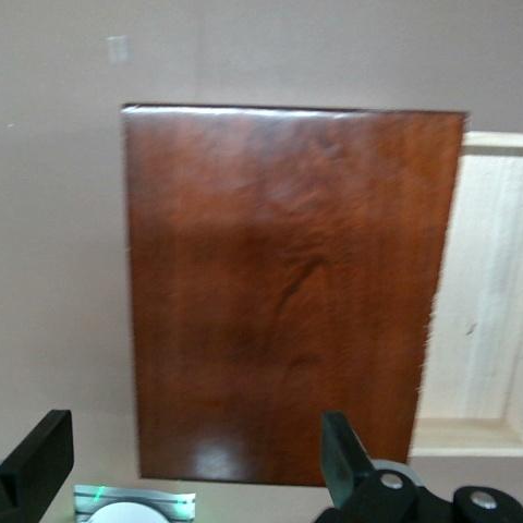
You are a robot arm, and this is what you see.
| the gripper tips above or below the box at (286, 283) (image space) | below |
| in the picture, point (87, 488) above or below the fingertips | below |
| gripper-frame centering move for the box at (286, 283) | 2.4 inches to the right / 1.2 inches up |
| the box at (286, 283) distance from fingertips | 7.8 inches |
